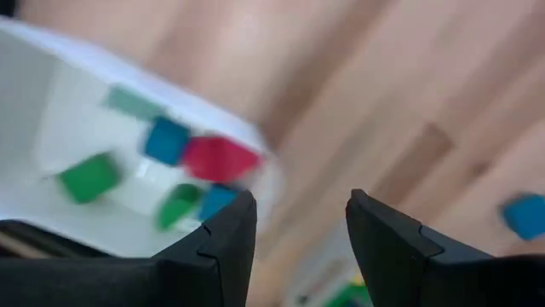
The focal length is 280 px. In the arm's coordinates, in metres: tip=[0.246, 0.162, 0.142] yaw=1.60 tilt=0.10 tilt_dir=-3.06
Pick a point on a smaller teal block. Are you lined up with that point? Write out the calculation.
Smaller teal block: pixel (220, 196)
Where the gripper would land: (288, 138)
Offset right in the picture ≈ -0.058 m
Offset up in the picture ≈ -0.045 m
Picture right, in the arm's axes = (cos(yaw), sin(yaw)) = (cos(1.60), sin(1.60)) = (-0.029, 1.000)
Picture up, in the arm's axes = (-sin(yaw), cos(yaw)) = (-1.000, -0.029)
Move = offset right × picture right + offset up × picture up = -0.058 × (-0.029, 1.000) + (-0.045) × (-1.000, -0.029) = (0.047, -0.057) m
New position = tip + move = (0.246, 0.162) + (0.047, -0.057) = (0.293, 0.105) m
Length of the move = √(0.047² + (-0.057)²) = 0.074 m
Lined up (within 0.02 m)? 0.074 ≥ 0.02, so no
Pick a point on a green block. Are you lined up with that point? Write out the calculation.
Green block: pixel (89, 178)
Where the gripper would land: (288, 138)
Offset right in the picture ≈ -0.168 m
Offset up in the picture ≈ -0.028 m
Picture right, in the arm's axes = (cos(yaw), sin(yaw)) = (cos(1.60), sin(1.60)) = (-0.029, 1.000)
Picture up, in the arm's axes = (-sin(yaw), cos(yaw)) = (-1.000, -0.029)
Move = offset right × picture right + offset up × picture up = -0.168 × (-0.029, 1.000) + (-0.028) × (-1.000, -0.029) = (0.033, -0.167) m
New position = tip + move = (0.246, 0.162) + (0.033, -0.167) = (0.279, -0.005) m
Length of the move = √(0.033² + (-0.167)²) = 0.170 m
Lined up (within 0.02 m)? 0.170 ≥ 0.02, so no
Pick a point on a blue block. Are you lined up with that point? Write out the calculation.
Blue block: pixel (167, 141)
Where the gripper would land: (288, 138)
Offset right in the picture ≈ -0.097 m
Offset up in the picture ≈ 0.004 m
Picture right, in the arm's axes = (cos(yaw), sin(yaw)) = (cos(1.60), sin(1.60)) = (-0.029, 1.000)
Picture up, in the arm's axes = (-sin(yaw), cos(yaw)) = (-1.000, -0.029)
Move = offset right × picture right + offset up × picture up = -0.097 × (-0.029, 1.000) + 0.004 × (-1.000, -0.029) = (-0.001, -0.097) m
New position = tip + move = (0.246, 0.162) + (-0.001, -0.097) = (0.245, 0.065) m
Length of the move = √((-0.001)² + (-0.097)²) = 0.097 m
Lined up (within 0.02 m)? 0.097 ≥ 0.02, so no
